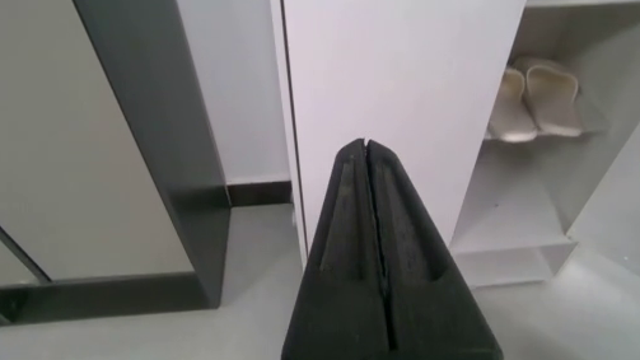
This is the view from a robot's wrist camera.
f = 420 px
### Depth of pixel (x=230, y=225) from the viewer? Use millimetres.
Relative to the camera, pixel (x=230, y=225) sits at a depth of 1028 mm.

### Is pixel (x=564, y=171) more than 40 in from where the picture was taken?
No

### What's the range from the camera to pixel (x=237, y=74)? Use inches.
From the lens, pixel (x=237, y=74) is about 31.5 in away.

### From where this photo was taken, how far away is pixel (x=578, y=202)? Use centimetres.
In this image, the depth of pixel (x=578, y=202) is roughly 74.5 cm.

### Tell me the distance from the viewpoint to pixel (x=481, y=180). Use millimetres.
Looking through the camera, pixel (x=481, y=180) is about 881 mm away.

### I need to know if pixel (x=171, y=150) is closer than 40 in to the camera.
Yes

